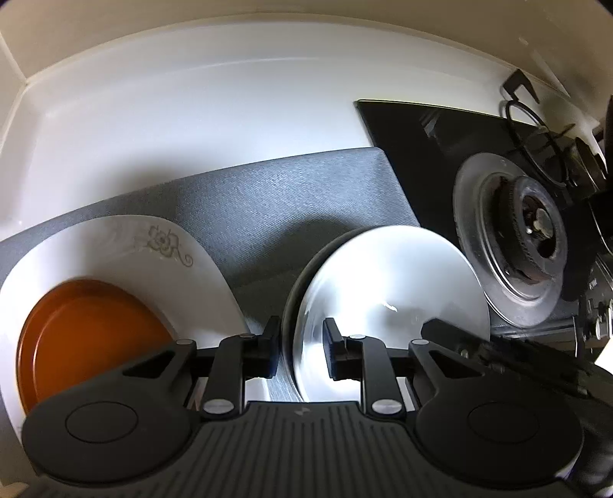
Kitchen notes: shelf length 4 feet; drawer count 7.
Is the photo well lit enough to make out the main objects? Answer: Yes, it is bright enough to see the main objects clearly.
Tell me the distance between the camera and the burner at (513, 230). Measure in centimeters. Answer: 21.7
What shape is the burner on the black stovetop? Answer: Round
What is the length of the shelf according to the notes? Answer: 4 feet
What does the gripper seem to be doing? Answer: Grasping or placing a white dish
For this image, determine the depth of the stove at (441, 153). Measure in centimeters. Answer: 26.6
